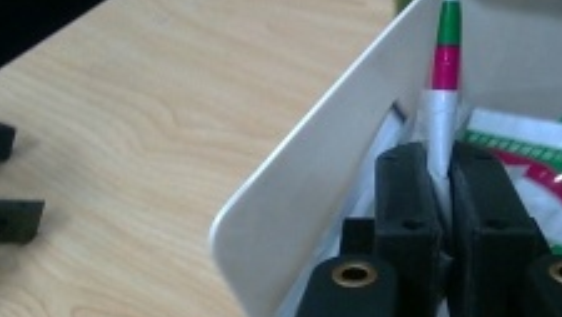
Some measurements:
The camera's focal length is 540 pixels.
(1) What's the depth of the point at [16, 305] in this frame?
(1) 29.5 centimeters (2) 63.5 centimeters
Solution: 1
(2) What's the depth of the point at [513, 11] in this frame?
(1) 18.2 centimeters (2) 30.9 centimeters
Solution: 1
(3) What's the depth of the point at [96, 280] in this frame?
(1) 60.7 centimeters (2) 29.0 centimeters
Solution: 2
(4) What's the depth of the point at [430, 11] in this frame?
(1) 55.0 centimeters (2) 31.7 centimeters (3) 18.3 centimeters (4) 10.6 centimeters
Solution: 3
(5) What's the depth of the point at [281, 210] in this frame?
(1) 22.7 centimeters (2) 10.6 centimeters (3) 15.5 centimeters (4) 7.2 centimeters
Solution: 3
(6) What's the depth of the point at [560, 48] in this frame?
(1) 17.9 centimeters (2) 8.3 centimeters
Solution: 1
